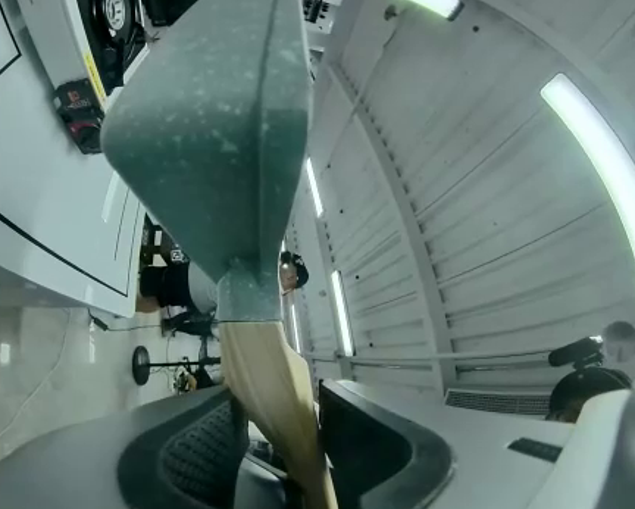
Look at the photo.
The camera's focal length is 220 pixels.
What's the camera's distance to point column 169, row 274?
1.327 m

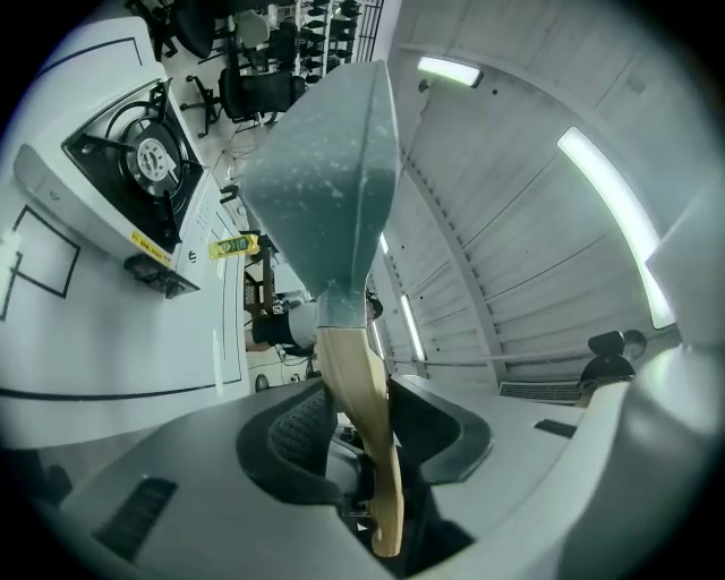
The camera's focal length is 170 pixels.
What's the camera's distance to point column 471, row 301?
1.831 m

